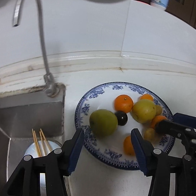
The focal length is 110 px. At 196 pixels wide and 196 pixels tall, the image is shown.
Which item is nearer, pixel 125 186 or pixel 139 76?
pixel 125 186

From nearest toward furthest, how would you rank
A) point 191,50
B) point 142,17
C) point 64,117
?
point 64,117 < point 142,17 < point 191,50

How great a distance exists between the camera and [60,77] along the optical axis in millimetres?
315

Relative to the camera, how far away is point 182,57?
37.2cm

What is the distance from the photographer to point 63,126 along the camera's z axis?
208 mm

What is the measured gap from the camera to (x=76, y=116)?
20.6 cm

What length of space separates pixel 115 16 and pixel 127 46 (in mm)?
111

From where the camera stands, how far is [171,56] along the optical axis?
368 millimetres

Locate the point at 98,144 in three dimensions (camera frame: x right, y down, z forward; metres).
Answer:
(0.001, 0.078, 0.173)

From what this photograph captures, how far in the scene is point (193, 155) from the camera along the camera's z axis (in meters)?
0.058

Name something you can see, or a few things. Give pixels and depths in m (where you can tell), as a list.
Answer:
- plate (91, 96): 0.249 m
- steel sink (11, 117)
- curved tap (41, 35): 0.174 m

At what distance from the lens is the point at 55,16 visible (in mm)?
218

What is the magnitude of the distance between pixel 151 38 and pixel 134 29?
7.7 centimetres

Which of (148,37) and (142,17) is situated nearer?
(142,17)

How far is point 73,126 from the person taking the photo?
206 millimetres

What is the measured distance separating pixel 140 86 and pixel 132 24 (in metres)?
0.197

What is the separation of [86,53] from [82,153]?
280 mm

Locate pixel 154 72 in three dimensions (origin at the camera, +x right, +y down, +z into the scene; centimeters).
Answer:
(22.0, -10.5, 38.0)
